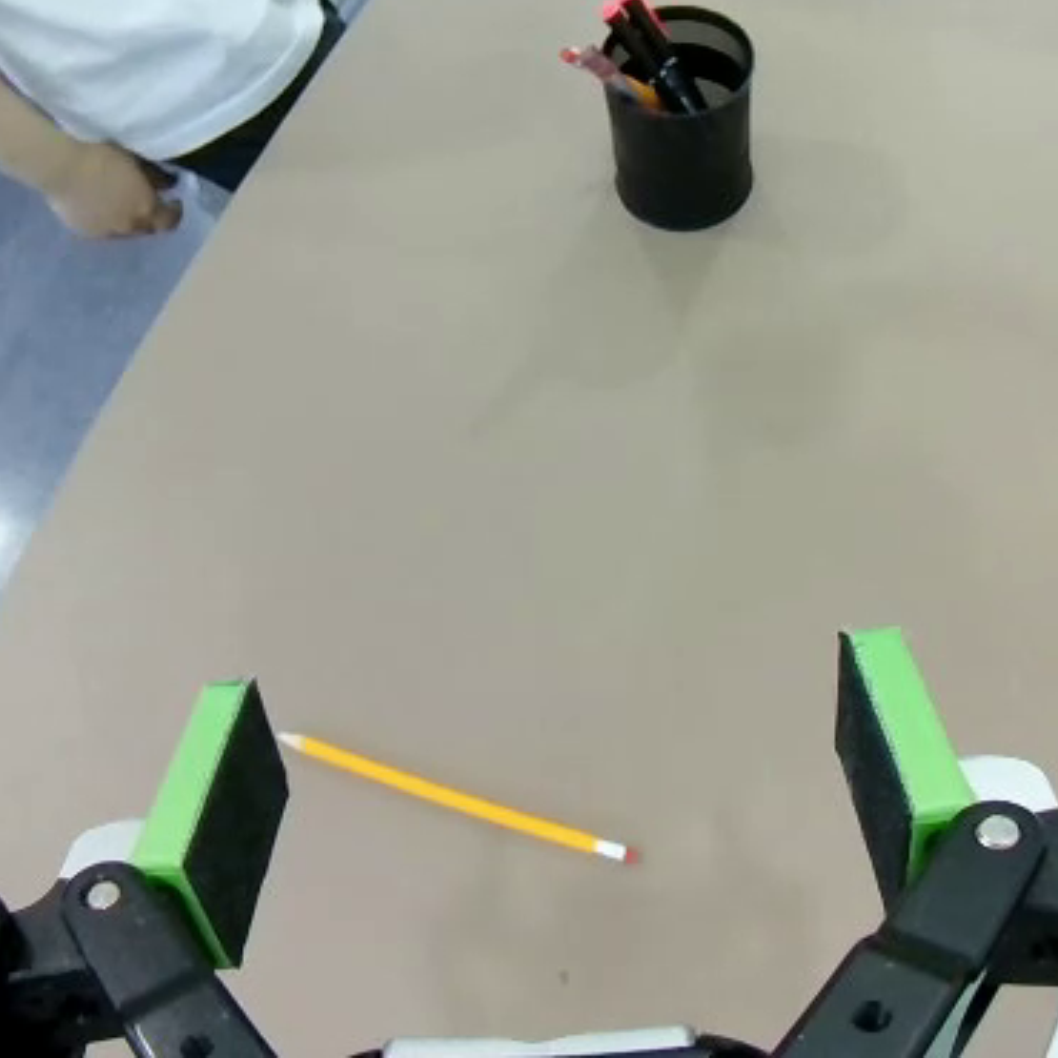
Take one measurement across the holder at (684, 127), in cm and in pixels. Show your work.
True span ≈ 7.3 cm
Edge pixels: (610, 118), (747, 118)
Apparent span = 747 - 610 = 137 px
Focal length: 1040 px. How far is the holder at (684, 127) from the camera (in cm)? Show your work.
Depth = focal length × true span / apparent span = 1040 × 7.3 / 137 = 55.4 cm
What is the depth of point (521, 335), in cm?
57.8
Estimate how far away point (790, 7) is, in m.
0.663
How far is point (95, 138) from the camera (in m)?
0.769
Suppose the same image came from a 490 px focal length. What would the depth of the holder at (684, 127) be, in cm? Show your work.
Depth = focal length × true span / apparent span = 490 × 7.3 / 137 = 26.1 cm
